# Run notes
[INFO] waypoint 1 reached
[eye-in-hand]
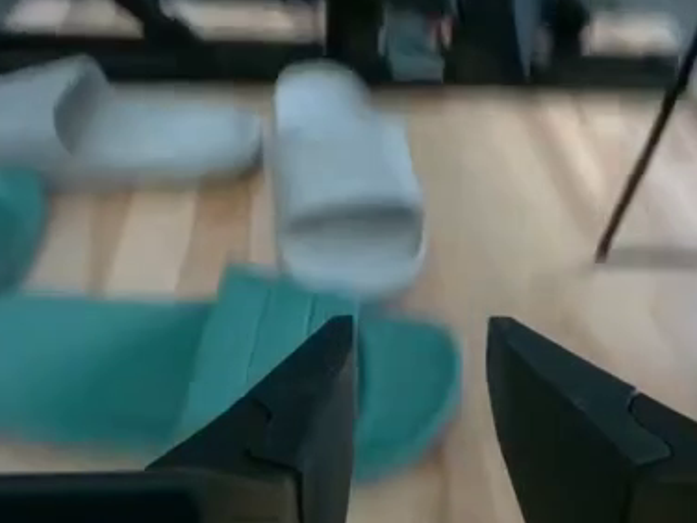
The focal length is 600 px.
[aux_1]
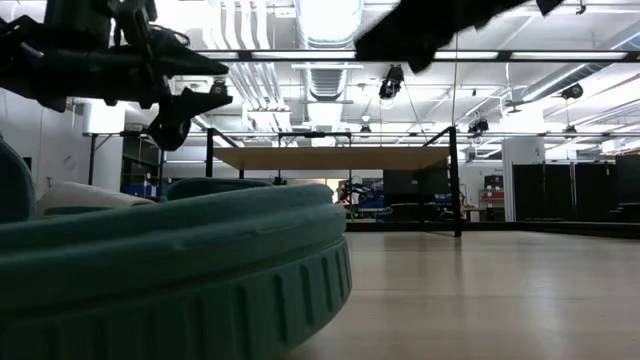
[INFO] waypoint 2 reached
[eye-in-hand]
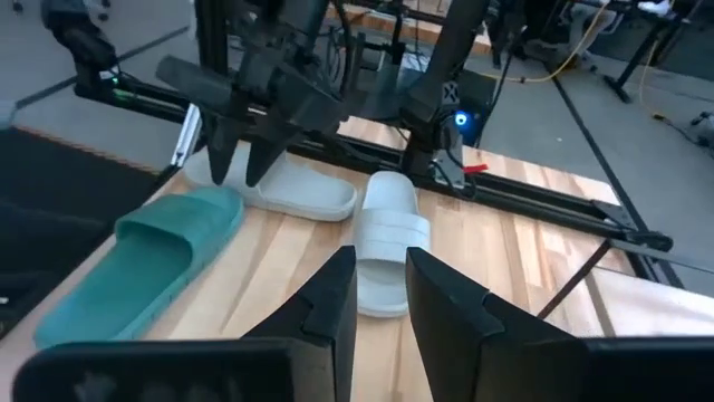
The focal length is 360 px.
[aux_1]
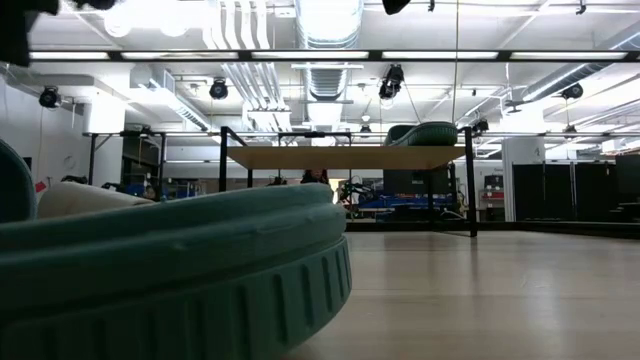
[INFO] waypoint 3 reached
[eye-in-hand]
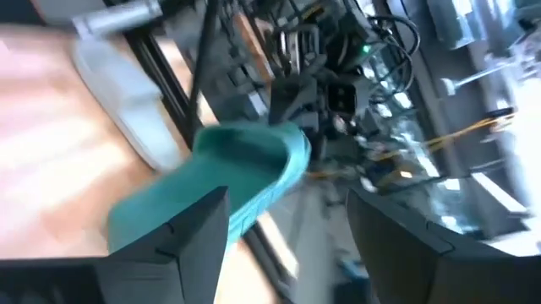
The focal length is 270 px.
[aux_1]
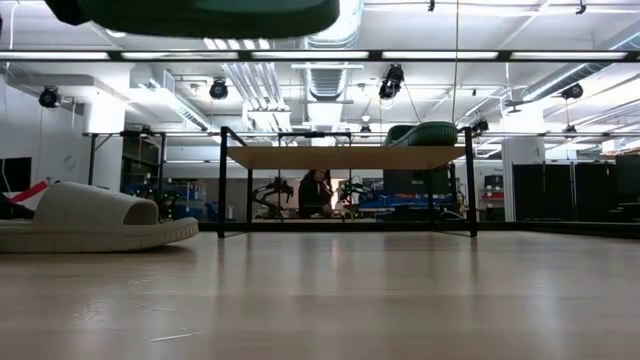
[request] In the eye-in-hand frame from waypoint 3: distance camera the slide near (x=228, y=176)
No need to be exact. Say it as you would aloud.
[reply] eleven inches
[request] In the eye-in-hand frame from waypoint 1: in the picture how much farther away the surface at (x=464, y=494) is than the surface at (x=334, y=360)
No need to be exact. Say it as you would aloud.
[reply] nine inches
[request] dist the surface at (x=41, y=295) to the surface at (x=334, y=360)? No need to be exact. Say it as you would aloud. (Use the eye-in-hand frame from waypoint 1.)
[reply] twelve inches
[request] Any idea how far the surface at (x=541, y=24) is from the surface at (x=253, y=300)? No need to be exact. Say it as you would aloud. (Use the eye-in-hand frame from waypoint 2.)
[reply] one hundred seventy-two inches
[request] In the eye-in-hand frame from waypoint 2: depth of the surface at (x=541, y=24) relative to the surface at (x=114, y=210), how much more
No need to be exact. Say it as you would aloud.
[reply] one hundred twenty-nine inches
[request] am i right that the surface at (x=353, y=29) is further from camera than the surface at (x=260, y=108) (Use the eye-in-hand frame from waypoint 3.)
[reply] no
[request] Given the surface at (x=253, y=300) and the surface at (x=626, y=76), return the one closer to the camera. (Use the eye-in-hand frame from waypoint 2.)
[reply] the surface at (x=253, y=300)
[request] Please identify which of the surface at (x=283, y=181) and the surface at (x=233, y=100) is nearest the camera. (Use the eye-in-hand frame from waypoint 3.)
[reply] the surface at (x=283, y=181)
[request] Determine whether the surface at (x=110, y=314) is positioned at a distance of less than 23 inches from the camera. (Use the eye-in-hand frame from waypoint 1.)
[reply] yes
